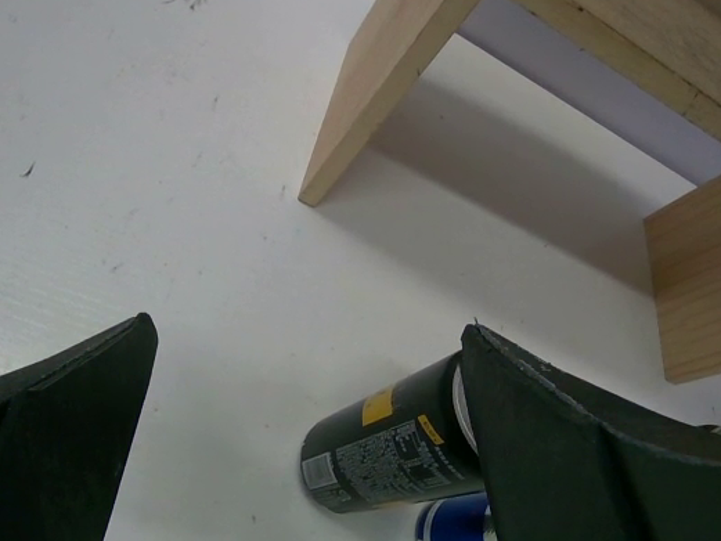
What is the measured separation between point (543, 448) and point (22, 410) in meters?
0.087

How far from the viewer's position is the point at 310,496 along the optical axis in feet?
1.028

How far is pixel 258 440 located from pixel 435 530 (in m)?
0.115

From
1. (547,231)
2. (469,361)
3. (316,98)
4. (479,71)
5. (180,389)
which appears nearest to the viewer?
(469,361)

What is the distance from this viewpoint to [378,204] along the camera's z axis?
1.440 ft

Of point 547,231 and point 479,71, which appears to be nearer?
point 547,231

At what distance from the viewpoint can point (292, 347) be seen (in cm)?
34.8

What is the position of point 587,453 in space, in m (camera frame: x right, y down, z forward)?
(0.033, 0.026, 0.079)

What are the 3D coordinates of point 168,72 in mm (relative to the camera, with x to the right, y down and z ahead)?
(-144, -148, 395)

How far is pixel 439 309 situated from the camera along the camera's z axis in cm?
42.2

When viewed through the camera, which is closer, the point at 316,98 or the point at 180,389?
the point at 180,389

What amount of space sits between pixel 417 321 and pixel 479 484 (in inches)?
7.82

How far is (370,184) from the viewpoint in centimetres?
44.4

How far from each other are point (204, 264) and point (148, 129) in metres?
0.108

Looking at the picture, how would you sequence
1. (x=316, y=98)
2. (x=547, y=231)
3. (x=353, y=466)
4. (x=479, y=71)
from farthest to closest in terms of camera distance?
(x=479, y=71), (x=547, y=231), (x=316, y=98), (x=353, y=466)

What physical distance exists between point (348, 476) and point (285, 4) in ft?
1.368

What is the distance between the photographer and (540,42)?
0.604m

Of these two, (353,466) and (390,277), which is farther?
(390,277)

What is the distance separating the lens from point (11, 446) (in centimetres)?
8.1

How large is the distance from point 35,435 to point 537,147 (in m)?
0.575

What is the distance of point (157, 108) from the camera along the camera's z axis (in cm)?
37.7

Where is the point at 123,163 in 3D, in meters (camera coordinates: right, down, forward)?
(-0.155, -0.070, 0.346)

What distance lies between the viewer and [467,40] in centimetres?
60.7
